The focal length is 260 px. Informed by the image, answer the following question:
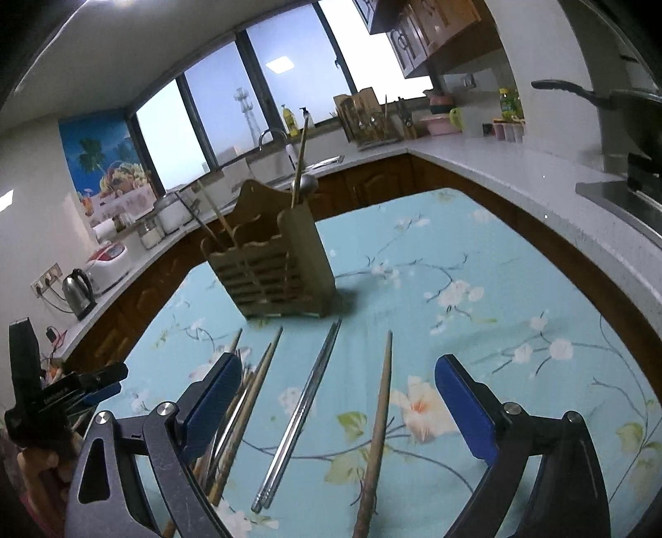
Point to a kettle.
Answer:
(78, 292)

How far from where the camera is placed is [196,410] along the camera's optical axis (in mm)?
65

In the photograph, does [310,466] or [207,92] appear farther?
[207,92]

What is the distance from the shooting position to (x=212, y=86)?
4.844 feet

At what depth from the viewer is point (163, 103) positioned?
4.884 ft

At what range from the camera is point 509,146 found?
2.034 feet

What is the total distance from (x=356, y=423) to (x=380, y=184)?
4.056 ft

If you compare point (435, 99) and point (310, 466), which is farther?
point (435, 99)

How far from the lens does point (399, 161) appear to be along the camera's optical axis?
3.794ft

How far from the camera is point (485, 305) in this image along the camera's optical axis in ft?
0.774

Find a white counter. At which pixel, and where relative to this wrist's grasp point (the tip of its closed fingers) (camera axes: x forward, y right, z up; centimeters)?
(517,174), offset (25.3, 36.5, 25.8)

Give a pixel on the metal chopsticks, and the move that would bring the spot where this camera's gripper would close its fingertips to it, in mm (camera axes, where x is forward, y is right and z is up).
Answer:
(302, 410), offset (84, -32, -79)

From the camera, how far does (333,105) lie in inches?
62.45

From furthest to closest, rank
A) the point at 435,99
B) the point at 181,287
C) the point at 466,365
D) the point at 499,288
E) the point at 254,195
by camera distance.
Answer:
the point at 435,99, the point at 181,287, the point at 254,195, the point at 499,288, the point at 466,365

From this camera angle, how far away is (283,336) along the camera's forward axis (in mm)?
312

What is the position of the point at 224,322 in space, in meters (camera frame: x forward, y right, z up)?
(0.391, -0.185, -0.063)

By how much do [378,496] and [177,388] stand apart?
29.6 cm

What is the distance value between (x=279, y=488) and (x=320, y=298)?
22.2 centimetres

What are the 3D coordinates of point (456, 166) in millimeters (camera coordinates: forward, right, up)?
(562, 312, 307)

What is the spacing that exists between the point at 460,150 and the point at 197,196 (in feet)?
6.444
